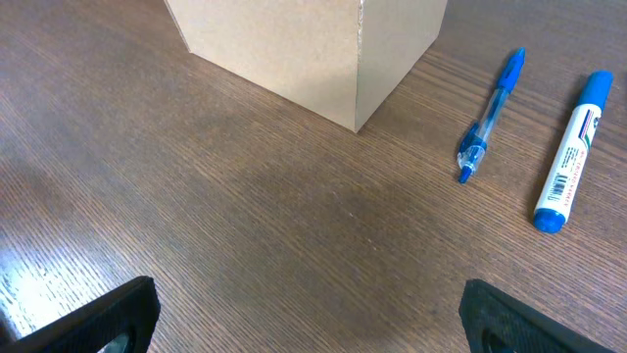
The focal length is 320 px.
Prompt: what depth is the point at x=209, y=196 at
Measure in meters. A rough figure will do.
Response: 0.22 meters

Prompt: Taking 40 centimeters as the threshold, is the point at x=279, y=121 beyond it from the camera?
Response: no

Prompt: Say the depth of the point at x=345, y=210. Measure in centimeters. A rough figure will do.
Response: 21 centimeters

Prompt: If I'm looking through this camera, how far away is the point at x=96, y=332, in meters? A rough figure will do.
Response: 0.07 meters

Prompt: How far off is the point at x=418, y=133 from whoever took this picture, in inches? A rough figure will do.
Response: 9 inches

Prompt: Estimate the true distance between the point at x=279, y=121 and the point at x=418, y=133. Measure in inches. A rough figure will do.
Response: 4 inches

